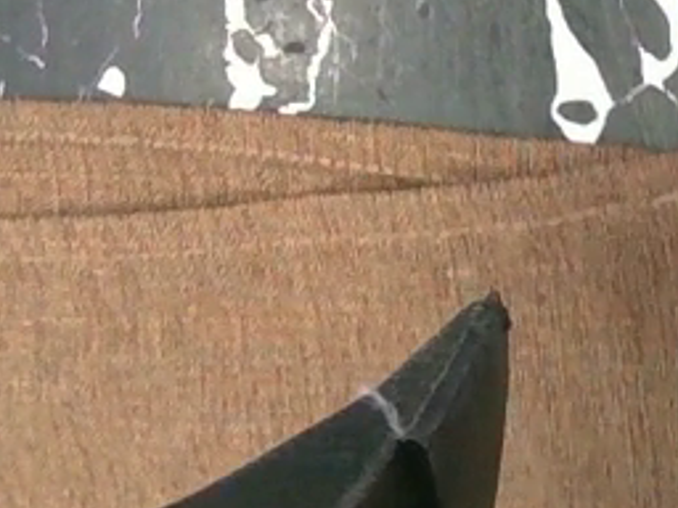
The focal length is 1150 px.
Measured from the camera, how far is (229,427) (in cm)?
24.0

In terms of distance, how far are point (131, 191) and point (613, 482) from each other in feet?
0.365

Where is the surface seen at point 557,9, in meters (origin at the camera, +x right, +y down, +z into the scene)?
(0.036, -0.041, 0.190)

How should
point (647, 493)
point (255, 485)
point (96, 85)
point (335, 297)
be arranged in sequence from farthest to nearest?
1. point (96, 85)
2. point (335, 297)
3. point (647, 493)
4. point (255, 485)

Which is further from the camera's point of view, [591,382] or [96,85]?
[96,85]

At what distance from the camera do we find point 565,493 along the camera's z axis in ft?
0.672

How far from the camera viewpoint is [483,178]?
0.663 feet

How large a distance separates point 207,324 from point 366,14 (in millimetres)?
70

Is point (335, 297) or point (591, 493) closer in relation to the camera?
point (591, 493)

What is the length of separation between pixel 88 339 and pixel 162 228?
0.106 feet

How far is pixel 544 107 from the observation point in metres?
0.195

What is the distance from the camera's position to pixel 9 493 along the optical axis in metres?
0.277

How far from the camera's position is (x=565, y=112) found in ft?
0.633

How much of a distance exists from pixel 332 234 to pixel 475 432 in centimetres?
10.2

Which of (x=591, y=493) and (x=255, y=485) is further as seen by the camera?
(x=591, y=493)

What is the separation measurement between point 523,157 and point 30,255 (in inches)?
4.37

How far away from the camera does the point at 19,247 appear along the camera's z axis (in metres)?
0.259

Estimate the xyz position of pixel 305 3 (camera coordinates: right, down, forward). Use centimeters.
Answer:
(-0.5, -4.6, 21.6)

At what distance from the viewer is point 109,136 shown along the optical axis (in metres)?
0.243

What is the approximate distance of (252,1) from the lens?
0.222 m

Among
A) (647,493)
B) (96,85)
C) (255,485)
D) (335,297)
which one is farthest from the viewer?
(96,85)

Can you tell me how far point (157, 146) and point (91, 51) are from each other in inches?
0.95

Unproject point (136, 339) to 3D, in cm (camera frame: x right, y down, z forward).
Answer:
(-3.8, 1.7, 24.8)
